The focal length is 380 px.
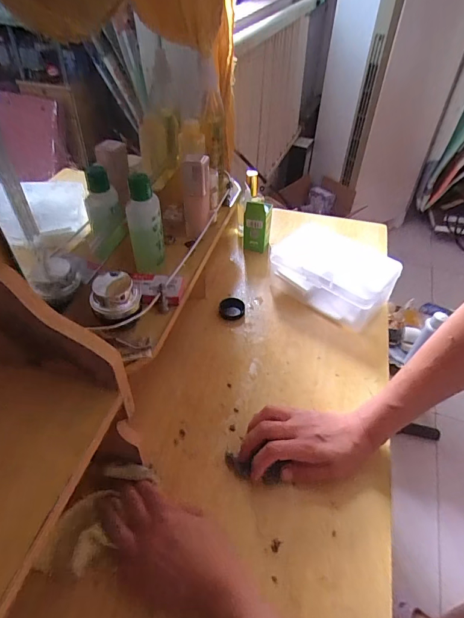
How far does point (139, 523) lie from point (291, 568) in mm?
146

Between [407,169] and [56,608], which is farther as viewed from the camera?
[407,169]

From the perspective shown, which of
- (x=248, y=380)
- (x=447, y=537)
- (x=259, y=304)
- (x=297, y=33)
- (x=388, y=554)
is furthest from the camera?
(x=297, y=33)

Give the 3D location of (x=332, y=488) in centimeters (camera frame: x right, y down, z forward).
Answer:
(10.6, 19.0, 40.6)

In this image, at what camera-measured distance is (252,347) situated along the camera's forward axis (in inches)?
21.35

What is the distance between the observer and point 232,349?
0.535m

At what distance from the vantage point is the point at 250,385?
50.1 centimetres

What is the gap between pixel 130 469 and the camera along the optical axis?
390 mm

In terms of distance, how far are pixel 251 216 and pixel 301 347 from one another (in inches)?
9.64

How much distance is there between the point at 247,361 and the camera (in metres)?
0.526

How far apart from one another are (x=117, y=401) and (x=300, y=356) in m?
0.299

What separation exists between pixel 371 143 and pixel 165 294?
1.414 m

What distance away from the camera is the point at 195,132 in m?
0.522

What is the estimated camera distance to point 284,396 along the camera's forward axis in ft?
1.621

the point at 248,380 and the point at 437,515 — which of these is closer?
the point at 248,380

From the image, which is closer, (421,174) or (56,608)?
(56,608)

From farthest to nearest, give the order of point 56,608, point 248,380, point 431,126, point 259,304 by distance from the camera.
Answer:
point 431,126
point 259,304
point 248,380
point 56,608

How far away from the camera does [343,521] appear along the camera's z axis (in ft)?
1.265

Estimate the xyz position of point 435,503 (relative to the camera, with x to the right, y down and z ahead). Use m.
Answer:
(0.548, 0.524, 1.034)

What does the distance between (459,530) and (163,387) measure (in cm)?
97.3

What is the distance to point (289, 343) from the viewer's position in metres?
0.549

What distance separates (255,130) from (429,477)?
1128 mm

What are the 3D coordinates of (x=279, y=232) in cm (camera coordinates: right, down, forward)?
(9.4, -15.3, 76.7)
